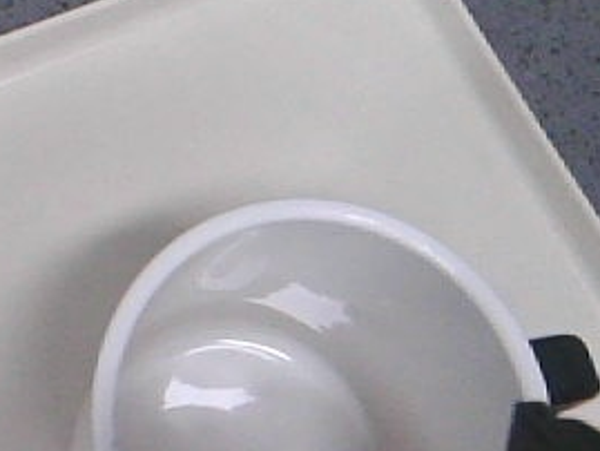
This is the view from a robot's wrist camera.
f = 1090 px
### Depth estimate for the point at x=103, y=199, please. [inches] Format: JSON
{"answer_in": 12.3}

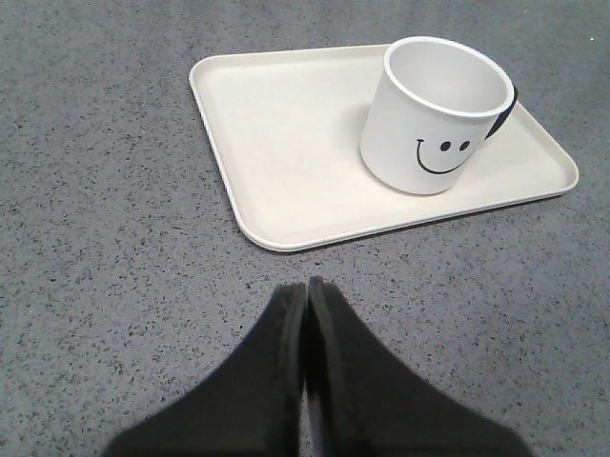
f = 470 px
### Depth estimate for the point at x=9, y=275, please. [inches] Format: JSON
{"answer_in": 11.0}

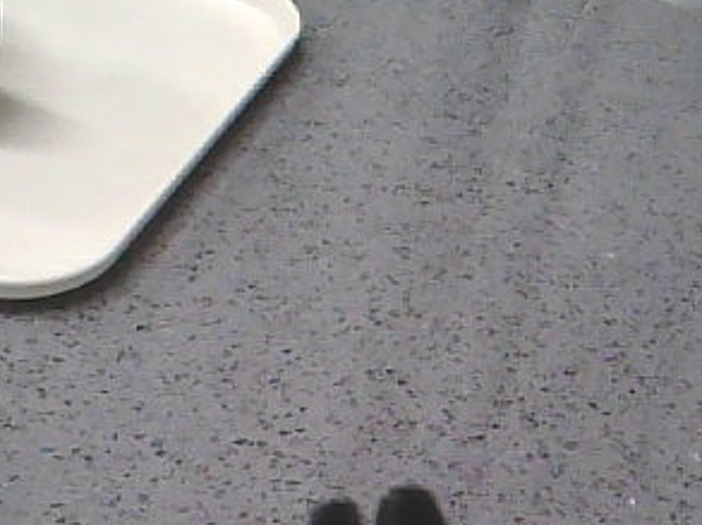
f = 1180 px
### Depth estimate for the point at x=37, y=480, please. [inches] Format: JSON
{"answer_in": 11.9}

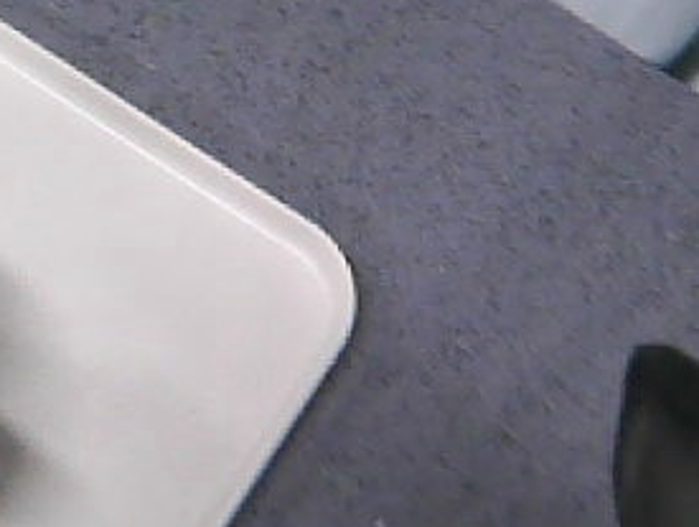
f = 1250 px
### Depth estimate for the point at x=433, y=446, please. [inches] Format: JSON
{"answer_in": 17.8}

